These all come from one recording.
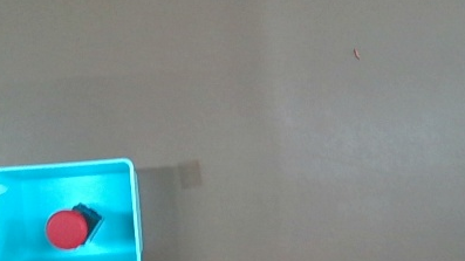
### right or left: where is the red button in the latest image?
left

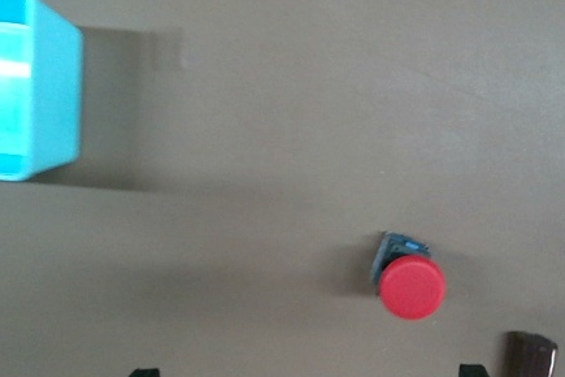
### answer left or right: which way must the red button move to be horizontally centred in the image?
left

